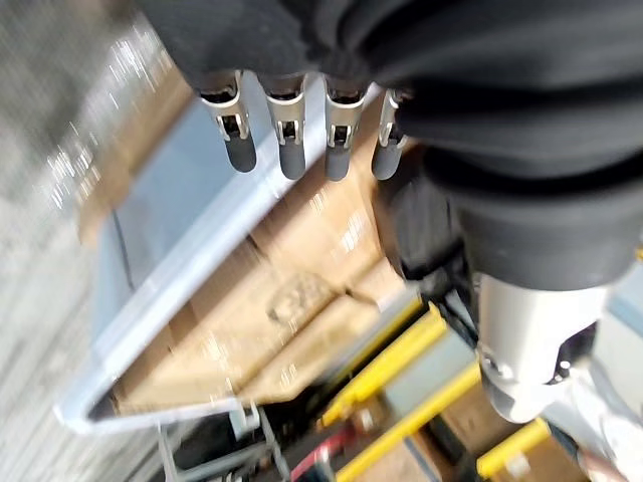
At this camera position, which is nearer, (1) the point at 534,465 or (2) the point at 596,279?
(2) the point at 596,279

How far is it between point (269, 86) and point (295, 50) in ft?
0.086

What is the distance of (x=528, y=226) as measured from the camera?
8.8cm

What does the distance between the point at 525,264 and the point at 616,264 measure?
3.4 cm

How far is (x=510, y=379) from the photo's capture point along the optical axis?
0.578ft

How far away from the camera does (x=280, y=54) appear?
7.4 cm

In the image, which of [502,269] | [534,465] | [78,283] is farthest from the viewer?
[534,465]

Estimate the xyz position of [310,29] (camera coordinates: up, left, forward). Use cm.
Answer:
(4.7, 0.4, 6.5)

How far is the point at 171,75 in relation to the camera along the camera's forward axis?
54.6 cm

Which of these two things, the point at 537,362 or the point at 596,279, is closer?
the point at 596,279

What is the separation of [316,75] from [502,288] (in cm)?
26.4

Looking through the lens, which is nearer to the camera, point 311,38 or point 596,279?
point 311,38

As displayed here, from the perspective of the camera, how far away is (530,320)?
0.409 feet

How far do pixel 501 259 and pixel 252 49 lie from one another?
9.3 cm

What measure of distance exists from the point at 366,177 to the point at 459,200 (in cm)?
21.6

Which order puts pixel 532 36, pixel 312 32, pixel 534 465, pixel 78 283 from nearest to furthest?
pixel 532 36, pixel 312 32, pixel 78 283, pixel 534 465

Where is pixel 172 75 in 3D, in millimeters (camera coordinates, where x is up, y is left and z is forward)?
(309, 281, 543)

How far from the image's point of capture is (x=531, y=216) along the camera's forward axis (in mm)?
77

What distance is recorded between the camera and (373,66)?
0.065 meters

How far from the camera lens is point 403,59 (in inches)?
2.28

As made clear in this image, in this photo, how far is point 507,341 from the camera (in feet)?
0.491

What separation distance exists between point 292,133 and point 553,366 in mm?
172

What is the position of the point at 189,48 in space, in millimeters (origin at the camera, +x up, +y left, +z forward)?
(50, 35, 75)
